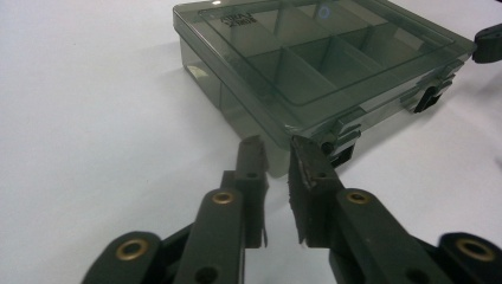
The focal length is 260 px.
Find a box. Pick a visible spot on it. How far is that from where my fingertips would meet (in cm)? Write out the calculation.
Where the fingertips would meet: at (273, 159), depth: about 11.4 cm
Box: at (307, 68), depth: about 15.7 cm
Forward = object depth - fingertip depth = 15.7 - 11.4 = 4.3 cm
Right of the fingertips: about 2.5 cm
Down from the fingertips: about -5.3 cm
Distance = sqrt(forward^2 + right^2 + down^2) = sqrt(4.3^2 + 2.5^2 + (-5.3)^2) = 7.3 cm
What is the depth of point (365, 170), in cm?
16.6
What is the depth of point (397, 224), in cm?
6.0
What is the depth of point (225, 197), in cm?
7.3
